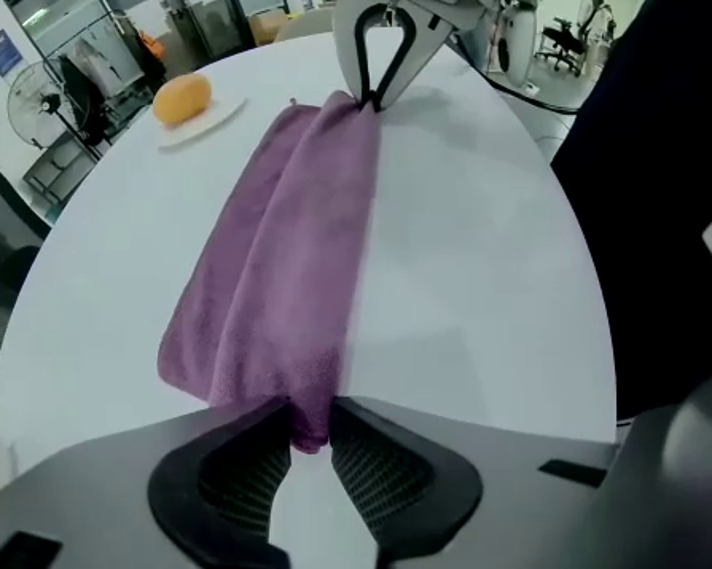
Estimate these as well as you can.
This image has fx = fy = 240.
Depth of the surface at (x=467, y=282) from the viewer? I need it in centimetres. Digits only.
13.1
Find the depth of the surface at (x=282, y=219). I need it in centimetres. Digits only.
14.3
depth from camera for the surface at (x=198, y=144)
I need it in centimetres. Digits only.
22.1
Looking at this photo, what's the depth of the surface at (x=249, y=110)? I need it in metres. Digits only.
0.242
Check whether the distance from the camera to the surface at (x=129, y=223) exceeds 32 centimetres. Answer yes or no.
no
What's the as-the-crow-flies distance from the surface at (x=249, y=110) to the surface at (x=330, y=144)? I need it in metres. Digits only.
0.170
